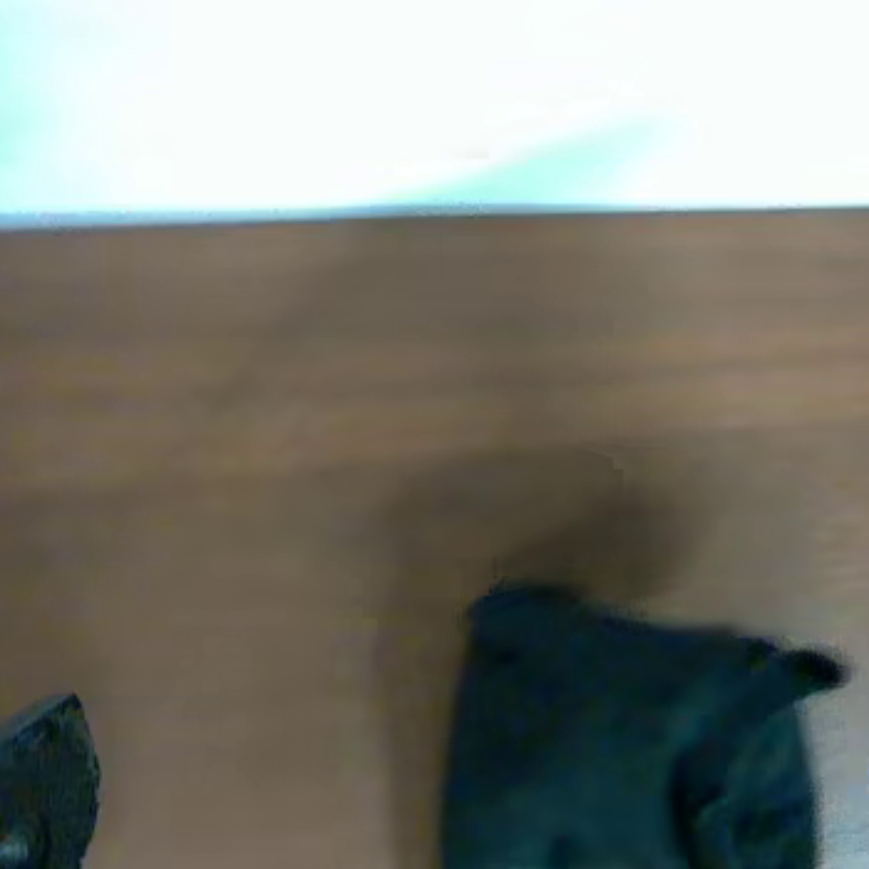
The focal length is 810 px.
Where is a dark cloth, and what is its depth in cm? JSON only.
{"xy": [629, 785], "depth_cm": 36.0}
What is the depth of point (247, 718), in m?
0.37
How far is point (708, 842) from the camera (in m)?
0.37
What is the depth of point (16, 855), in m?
0.08
